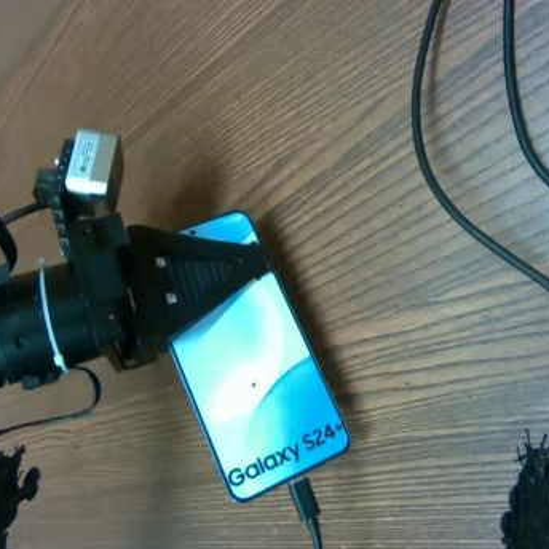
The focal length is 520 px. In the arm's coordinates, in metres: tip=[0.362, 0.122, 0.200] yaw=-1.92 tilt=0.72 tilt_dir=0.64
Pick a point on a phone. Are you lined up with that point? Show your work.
Phone: pixel (268, 417)
Spot straight below the gripper: (512, 336)
Error right in the picture ≈ -0.115 m
Error up in the picture ≈ -0.052 m
Picture right, in the arm's axes = (cos(yaw), sin(yaw)) = (cos(-1.92), sin(-1.92)) = (-0.342, -0.940)
Picture up, in the arm's axes = (-sin(yaw), cos(yaw)) = (0.940, -0.342)
Move = error right · picture right + error up · picture up = -0.115 · (-0.342, -0.940) + (-0.052) · (0.940, -0.342) = (-0.010, 0.126) m
New position = tip + move = (0.362, 0.122) + (-0.010, 0.126) = (0.352, 0.248) m
Distance to move = √((-0.010)² + 0.126²) = 0.126 m
Lined up (within 0.02 m)? 0.126 ≥ 0.02, so no
